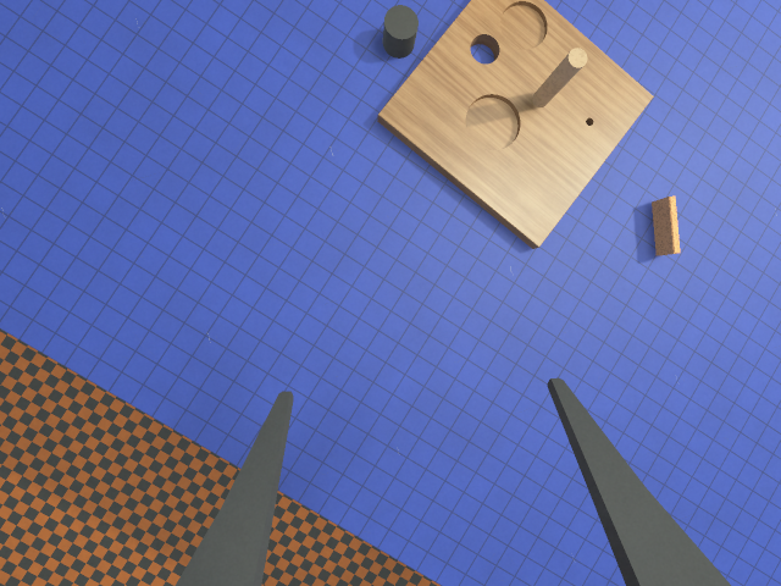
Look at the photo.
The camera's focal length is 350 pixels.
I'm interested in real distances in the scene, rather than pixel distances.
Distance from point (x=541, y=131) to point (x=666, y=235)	16.4 cm
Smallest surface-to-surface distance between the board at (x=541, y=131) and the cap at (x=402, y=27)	1.6 cm
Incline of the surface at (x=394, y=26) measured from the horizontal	1°
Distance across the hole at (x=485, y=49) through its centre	2.9 cm
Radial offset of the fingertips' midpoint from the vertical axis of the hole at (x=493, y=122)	22.6 cm
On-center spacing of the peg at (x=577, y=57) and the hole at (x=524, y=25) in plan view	7.4 cm
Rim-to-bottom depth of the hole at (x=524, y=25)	0.5 cm
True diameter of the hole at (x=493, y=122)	5.5 cm
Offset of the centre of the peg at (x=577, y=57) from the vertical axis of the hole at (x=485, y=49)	7.2 cm
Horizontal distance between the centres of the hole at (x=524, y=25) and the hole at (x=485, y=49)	4.7 cm
